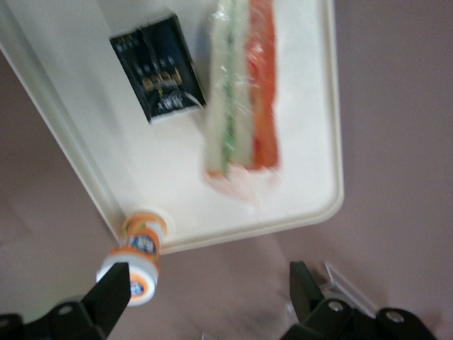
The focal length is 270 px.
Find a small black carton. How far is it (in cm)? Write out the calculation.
Pixel: (157, 67)
Edges: (129, 82), (191, 58)
Size in the image = √((191 − 129)² + (82 − 58)²) = 66 px
Physical size ≈ 5.4 cm
Distance from the camera = focal length × physical size / size in the image = 270 × 5.4 / 66 = 22.1 cm
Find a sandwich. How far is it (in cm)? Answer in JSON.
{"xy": [241, 93], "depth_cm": 19.9}
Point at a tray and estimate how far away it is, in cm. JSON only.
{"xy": [304, 187], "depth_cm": 30.7}
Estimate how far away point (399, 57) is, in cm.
24.4
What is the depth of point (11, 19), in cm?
22.0
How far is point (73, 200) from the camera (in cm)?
30.7
